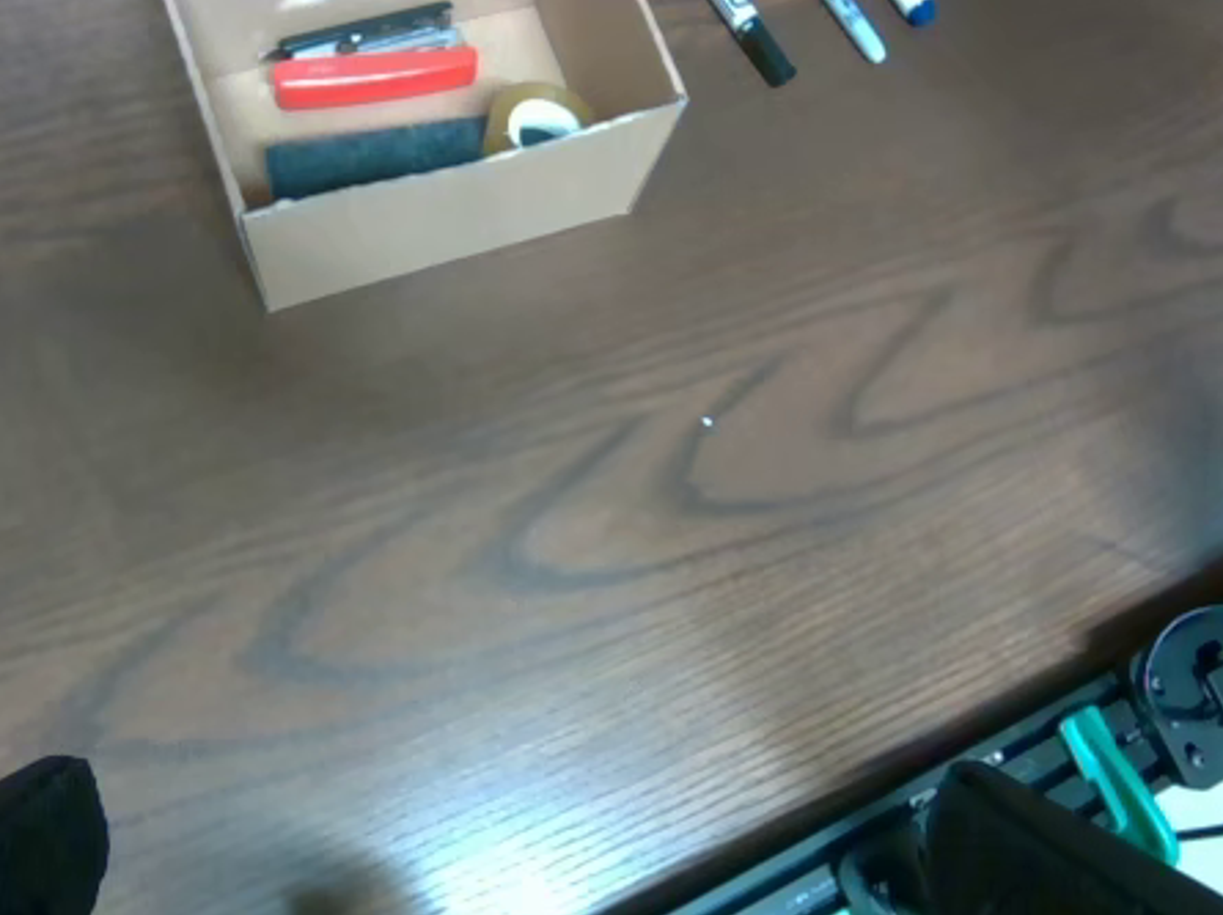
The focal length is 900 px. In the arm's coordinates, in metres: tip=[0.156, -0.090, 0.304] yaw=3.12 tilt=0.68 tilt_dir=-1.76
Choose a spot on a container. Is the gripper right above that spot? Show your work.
Container: pixel (449, 201)
Going straight down, the gripper lands at: (405, 716)
Offset right in the image ≈ 0.008 m
Offset up in the image ≈ 0.213 m
Image right, in the arm's axes = (cos(yaw), sin(yaw)) = (cos(3.12), sin(3.12)) = (-1.000, 0.022)
Image up, in the arm's axes = (-sin(yaw), cos(yaw)) = (-0.022, -1.000)
Move = offset right × image right + offset up × image up = 0.008 × (-1.000, 0.022) + 0.213 × (-0.022, -1.000) = (-0.013, -0.213) m
Target = tip + move = (0.156, -0.090) + (-0.013, -0.213) = (0.143, -0.303) m
Distance to move = √((-0.013)² + (-0.213)²) = 0.213 m
Lined up (within 0.02 m)? 0.213 ≥ 0.02, so no
